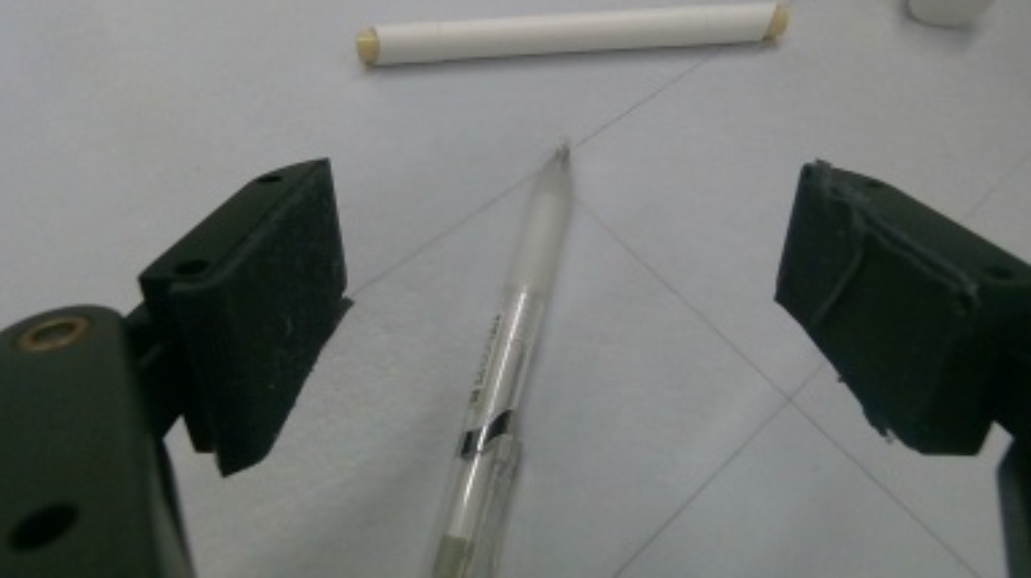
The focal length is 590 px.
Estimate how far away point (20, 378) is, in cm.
6.1
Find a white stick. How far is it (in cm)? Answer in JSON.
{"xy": [571, 33], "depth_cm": 19.8}
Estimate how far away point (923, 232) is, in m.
0.076
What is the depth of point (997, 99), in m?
0.192
